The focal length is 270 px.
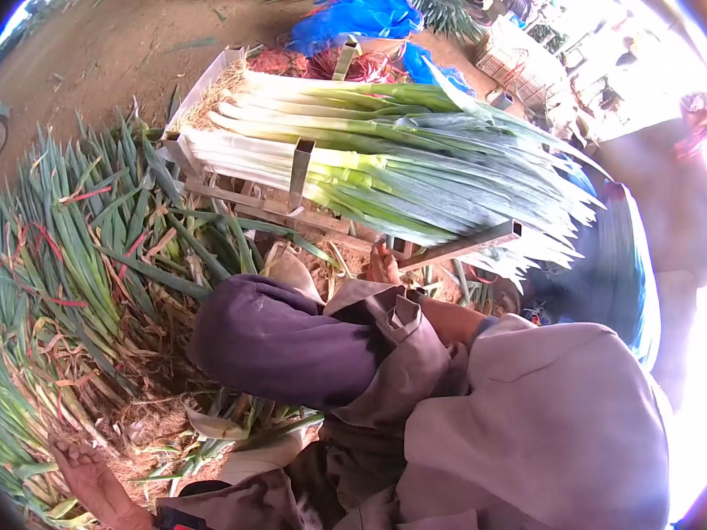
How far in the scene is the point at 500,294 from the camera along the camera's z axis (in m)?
0.88

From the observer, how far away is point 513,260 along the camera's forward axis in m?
0.59

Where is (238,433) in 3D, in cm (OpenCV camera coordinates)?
(-26.3, 39.1, 49.9)

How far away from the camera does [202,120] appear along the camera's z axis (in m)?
0.45

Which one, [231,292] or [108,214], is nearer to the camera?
[231,292]

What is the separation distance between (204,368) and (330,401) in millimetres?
151

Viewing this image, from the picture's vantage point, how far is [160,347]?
50.7 cm

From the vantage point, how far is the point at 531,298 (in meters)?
0.87

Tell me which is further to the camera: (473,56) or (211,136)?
(473,56)

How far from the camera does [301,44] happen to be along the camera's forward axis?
0.84m

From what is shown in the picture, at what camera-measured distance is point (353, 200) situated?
511 mm

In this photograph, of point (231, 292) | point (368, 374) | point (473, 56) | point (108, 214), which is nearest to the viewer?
point (231, 292)

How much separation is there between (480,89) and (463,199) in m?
1.25

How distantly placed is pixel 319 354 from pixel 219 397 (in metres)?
0.43

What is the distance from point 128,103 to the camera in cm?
66.6

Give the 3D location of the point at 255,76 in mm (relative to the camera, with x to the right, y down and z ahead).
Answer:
(-233, -455, 508)

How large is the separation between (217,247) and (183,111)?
0.38 meters

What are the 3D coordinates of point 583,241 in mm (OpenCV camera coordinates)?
(830, -84, 717)

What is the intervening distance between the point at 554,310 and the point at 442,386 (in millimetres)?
696

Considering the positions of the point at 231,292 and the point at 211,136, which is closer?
the point at 231,292

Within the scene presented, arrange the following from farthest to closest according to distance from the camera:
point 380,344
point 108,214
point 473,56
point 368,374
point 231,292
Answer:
point 473,56, point 108,214, point 380,344, point 368,374, point 231,292

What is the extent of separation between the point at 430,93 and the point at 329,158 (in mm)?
290

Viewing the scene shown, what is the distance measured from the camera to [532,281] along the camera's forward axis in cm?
85.7
